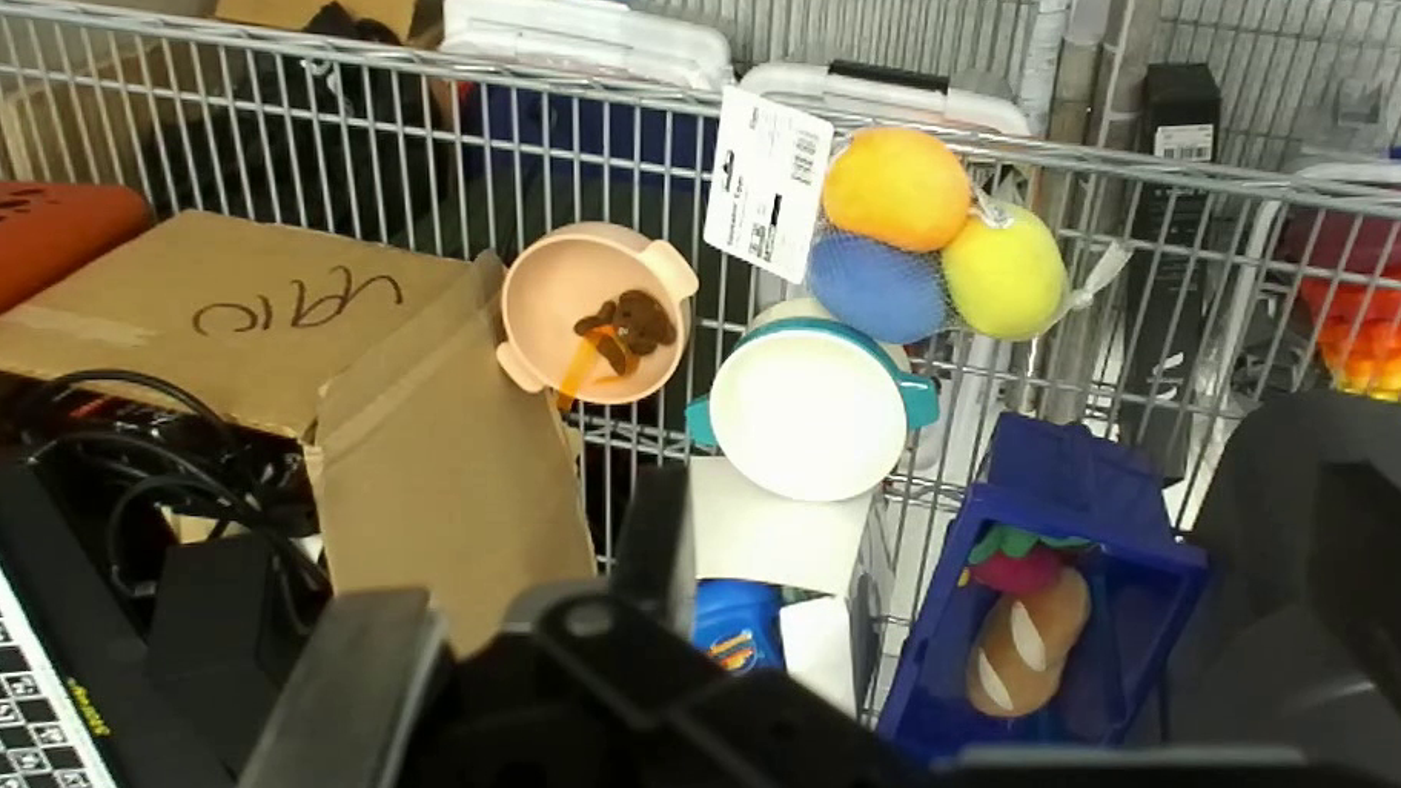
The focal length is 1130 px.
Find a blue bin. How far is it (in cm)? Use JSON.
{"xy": [1068, 486], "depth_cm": 65.2}
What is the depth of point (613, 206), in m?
0.83
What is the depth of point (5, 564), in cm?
59.4
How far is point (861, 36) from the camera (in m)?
1.30
